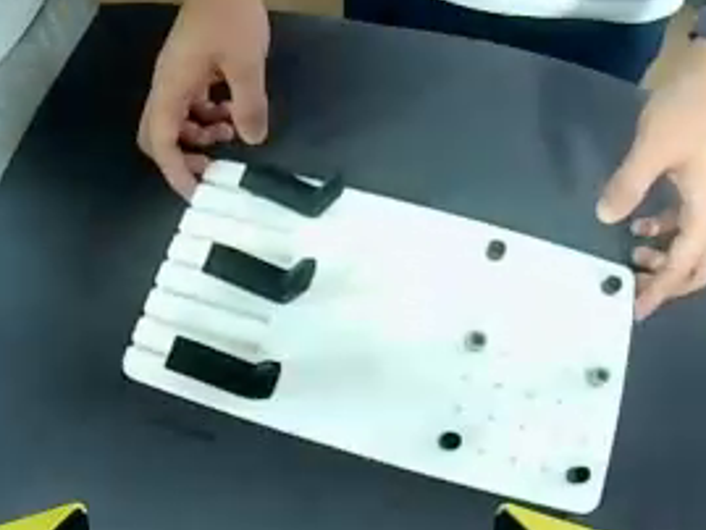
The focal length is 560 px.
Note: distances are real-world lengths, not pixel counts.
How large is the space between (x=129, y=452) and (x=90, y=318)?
94 mm

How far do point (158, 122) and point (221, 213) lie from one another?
75 millimetres

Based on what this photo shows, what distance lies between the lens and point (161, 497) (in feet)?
0.955

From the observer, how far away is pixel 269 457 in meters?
0.301

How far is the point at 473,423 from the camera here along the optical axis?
301 millimetres

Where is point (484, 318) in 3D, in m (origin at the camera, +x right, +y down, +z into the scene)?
(0.079, 0.031, 0.326)

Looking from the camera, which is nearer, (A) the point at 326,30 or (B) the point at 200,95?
(B) the point at 200,95

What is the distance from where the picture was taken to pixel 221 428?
0.308 m

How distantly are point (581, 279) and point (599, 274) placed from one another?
1.4 centimetres

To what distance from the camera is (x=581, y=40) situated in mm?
538

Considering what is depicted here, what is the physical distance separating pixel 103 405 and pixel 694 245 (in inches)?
14.92

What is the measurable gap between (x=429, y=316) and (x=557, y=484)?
0.411ft

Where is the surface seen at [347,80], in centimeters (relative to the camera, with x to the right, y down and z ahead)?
(-0.2, -14.3, 41.2)

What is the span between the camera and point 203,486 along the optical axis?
0.965 feet

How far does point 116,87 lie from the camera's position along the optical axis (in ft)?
1.373

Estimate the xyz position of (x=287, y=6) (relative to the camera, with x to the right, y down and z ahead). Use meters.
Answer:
(-0.180, -0.773, 1.521)

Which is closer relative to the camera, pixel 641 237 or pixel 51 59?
pixel 641 237

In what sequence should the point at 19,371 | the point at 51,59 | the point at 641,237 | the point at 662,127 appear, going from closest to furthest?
the point at 662,127 < the point at 19,371 < the point at 641,237 < the point at 51,59

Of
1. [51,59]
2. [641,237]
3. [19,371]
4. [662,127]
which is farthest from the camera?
[51,59]

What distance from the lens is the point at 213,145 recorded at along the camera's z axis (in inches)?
15.25

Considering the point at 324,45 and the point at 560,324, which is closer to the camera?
the point at 560,324

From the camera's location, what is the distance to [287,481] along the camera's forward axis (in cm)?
29.6

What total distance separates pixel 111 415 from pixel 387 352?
173 mm
